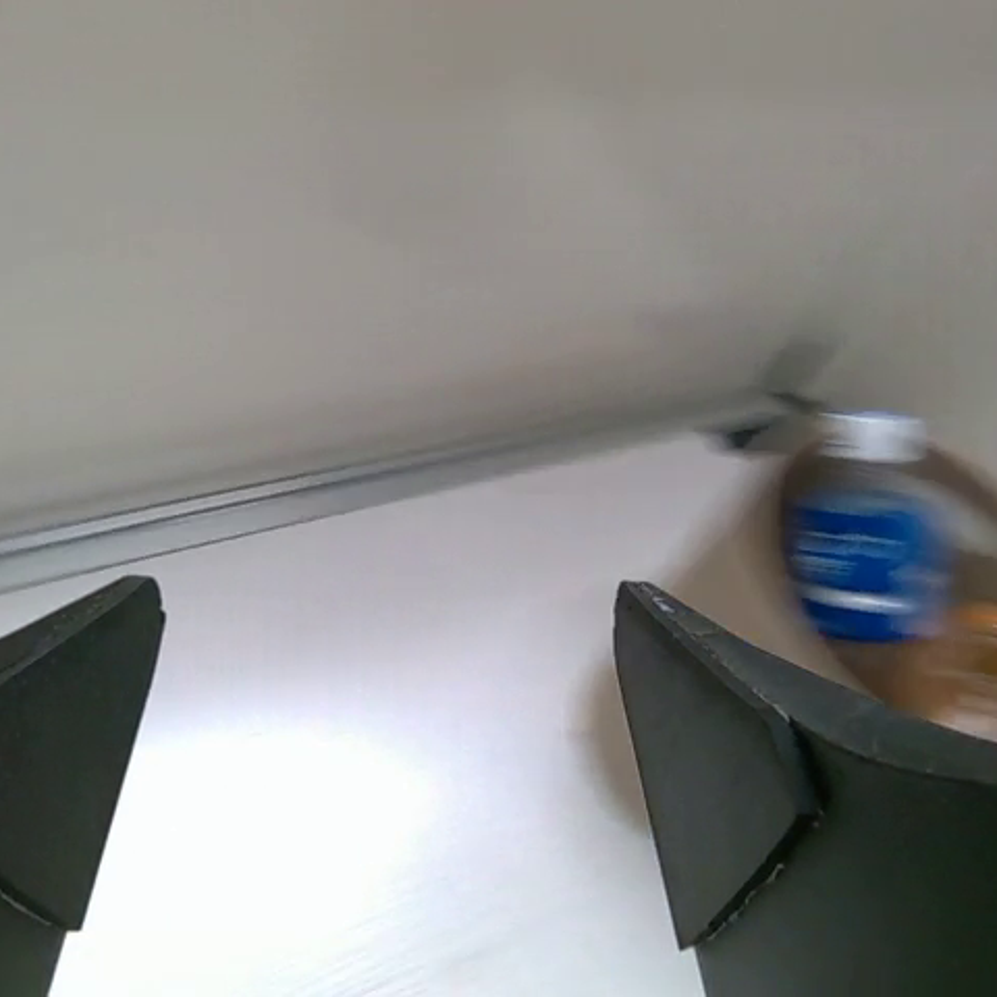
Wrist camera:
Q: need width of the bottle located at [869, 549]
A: About 7.4 cm
